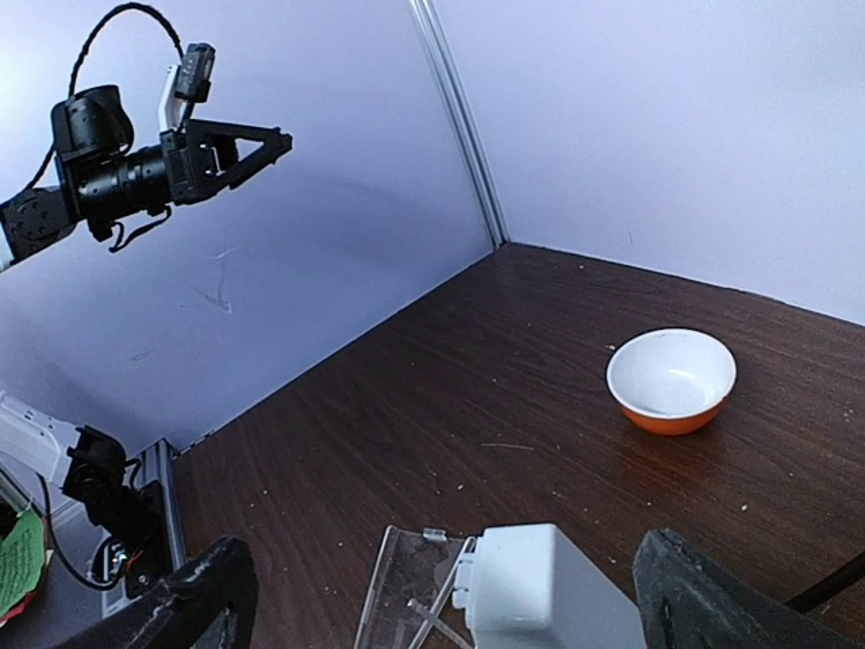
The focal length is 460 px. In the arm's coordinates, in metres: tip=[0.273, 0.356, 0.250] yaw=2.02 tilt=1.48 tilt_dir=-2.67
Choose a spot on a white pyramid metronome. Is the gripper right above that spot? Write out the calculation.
White pyramid metronome: at (548, 588)
Going straight down, the gripper lands at: (493, 635)
Error right in the picture ~ 0.019 m
Error up in the picture ~ 0.011 m
Picture right, in the arm's axes = (cos(yaw), sin(yaw)) = (cos(2.02), sin(2.02)) = (-0.434, 0.901)
Picture up, in the arm's axes = (-sin(yaw), cos(yaw)) = (-0.901, -0.434)
Move = error right * picture right + error up * picture up = 0.019 * (-0.434, 0.901) + 0.011 * (-0.901, -0.434) = (-0.018, 0.012) m
Target = tip + move = (0.273, 0.356) + (-0.018, 0.012) = (0.255, 0.368) m
Length of the move = sqrt((-0.018)**2 + 0.012**2) = 0.022 m
Lined up (within 0.02 m)? 0.022 >= 0.02, so no
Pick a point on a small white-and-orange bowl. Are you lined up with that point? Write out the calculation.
Small white-and-orange bowl: at (672, 380)
Going straight down, the gripper lands at: (493, 635)
Error right in the picture ~ 0.165 m
Error up in the picture ~ 0.269 m
Picture right, in the arm's axes = (cos(yaw), sin(yaw)) = (cos(2.02), sin(2.02)) = (-0.434, 0.901)
Picture up, in the arm's axes = (-sin(yaw), cos(yaw)) = (-0.901, -0.434)
Move = error right * picture right + error up * picture up = 0.165 * (-0.434, 0.901) + 0.269 * (-0.901, -0.434) = (-0.314, 0.032) m
Target = tip + move = (0.273, 0.356) + (-0.314, 0.032) = (-0.041, 0.388) m
Length of the move = sqrt((-0.314)**2 + 0.032**2) = 0.316 m
Lined up (within 0.02 m)? 0.316 >= 0.02, so no
